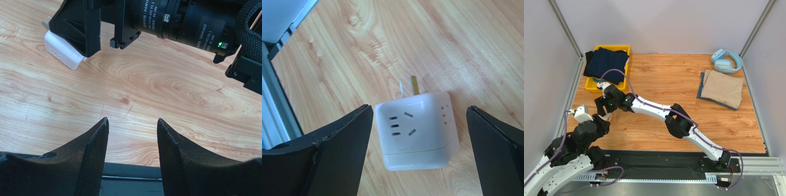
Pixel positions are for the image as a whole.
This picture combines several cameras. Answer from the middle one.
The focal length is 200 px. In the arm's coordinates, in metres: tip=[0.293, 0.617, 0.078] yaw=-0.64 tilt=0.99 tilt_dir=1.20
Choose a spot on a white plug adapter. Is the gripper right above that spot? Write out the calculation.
White plug adapter: at (416, 133)
Spot straight below the gripper: (418, 109)
Error right in the image ≈ -0.001 m
Error up in the image ≈ -0.018 m
Image right, in the arm's axes = (cos(yaw), sin(yaw)) = (cos(-0.64), sin(-0.64)) = (0.802, -0.597)
Image up, in the arm's axes = (-sin(yaw), cos(yaw)) = (0.597, 0.802)
Move = error right × image right + error up × image up = -0.001 × (0.802, -0.597) + (-0.018) × (0.597, 0.802) = (-0.012, -0.014) m
Goal = tip + move = (0.293, 0.617) + (-0.012, -0.014) = (0.281, 0.603) m
Length of the move = √((-0.012)² + (-0.014)²) = 0.018 m
Lined up (within 0.02 m)? 0.018 < 0.02, so yes
